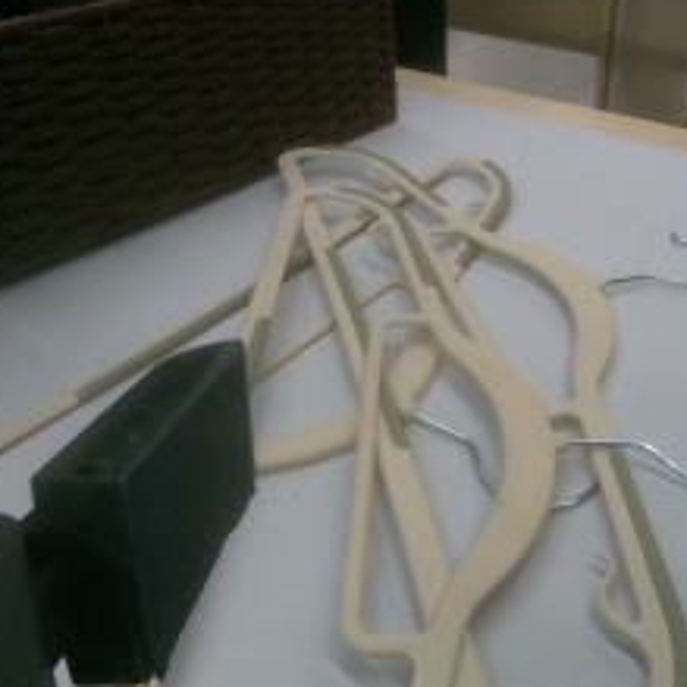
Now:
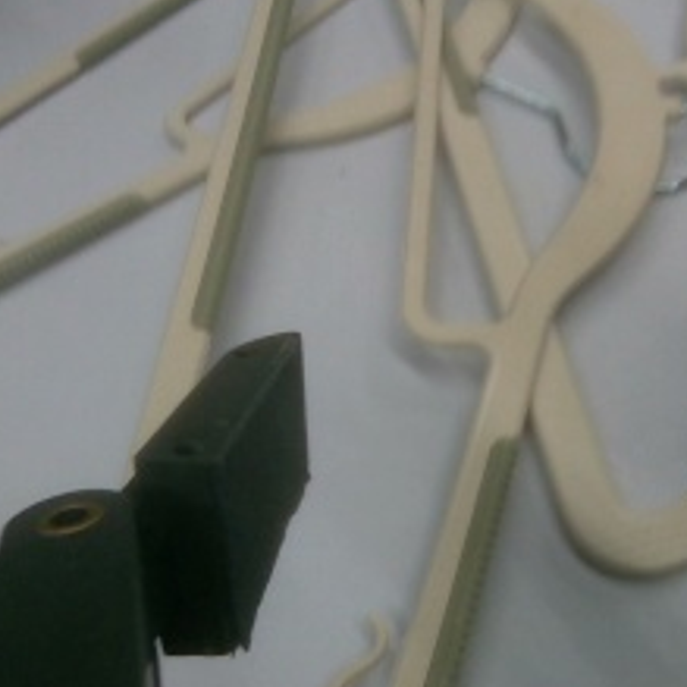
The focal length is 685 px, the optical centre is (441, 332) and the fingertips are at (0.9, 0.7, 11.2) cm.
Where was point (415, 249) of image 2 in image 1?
[354, 564]
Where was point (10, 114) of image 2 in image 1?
[12, 443]
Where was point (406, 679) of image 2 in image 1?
out of view
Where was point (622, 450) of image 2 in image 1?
out of view
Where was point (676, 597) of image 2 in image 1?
out of view
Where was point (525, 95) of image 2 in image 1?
[447, 427]
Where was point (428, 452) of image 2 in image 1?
out of view
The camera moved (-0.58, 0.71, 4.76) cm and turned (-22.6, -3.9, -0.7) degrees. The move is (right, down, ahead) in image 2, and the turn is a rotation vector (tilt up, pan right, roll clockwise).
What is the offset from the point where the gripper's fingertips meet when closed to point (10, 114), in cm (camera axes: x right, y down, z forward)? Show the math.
Match in image 1: (12, 443)
Lens distortion: small
Corrected for the turn = (12, 443) rotated by (22.6, 3.9, 0.7) degrees = (69, 165)
Parallax in x = 69 − 10 = 59 px
Pixels from centre = 69 − 441 = -372 px
Depth = (focal length × move right − pixels from centre × move ahead) / parallax = (685 × (-0.58) − (-372) × 4.76) / 59 = (-397.3 − (-1770.72)) / 59 = 1373.42 / 59 = 23.3 cm
Right of the camera ≈ -14.8 cm
Down from the camera ≈ -7.5 cm
Offset = (right, down, depth) − fingertips = (-14.8, -7.5, 23.3) − (0.9, 0.7, 11.2) = (-15.7, -8.2, 12.1) cm
Between the fingers? no
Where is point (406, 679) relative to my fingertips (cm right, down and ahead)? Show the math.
Match in image 1: out of view, so can't triangulate
Depth ≈ 13.5 cm
Right of the camera = (x − centre x) × depth / focal length = (406 − 441) × 13.5 / 685 = -0.7 cm
Down from the camera = (y − centre y) × depth / focal length = (679 − 332) × 13.5 / 685 = 6.8 cm
Offset = (right, down, depth) − fingertips = (-0.7, 6.8, 13.5) − (0.9, 0.7, 11.2) = (-1.6, 6.1, 2.3) cm
Between the fingers? no
